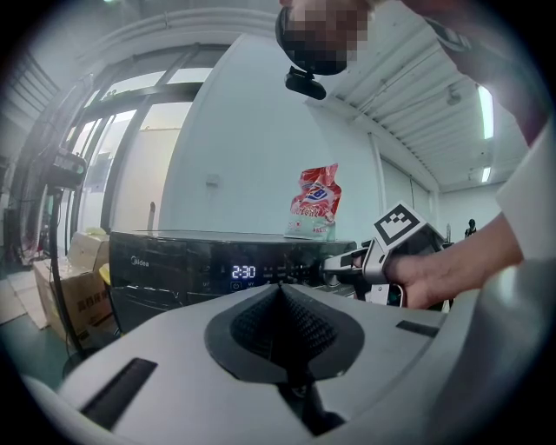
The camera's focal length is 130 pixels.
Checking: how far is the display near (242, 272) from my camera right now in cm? 21.8
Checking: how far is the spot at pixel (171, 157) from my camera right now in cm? 83.0
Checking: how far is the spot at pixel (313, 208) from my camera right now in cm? 38.3
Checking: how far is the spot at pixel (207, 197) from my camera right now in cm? 91.7
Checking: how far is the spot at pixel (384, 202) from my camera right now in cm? 151.4
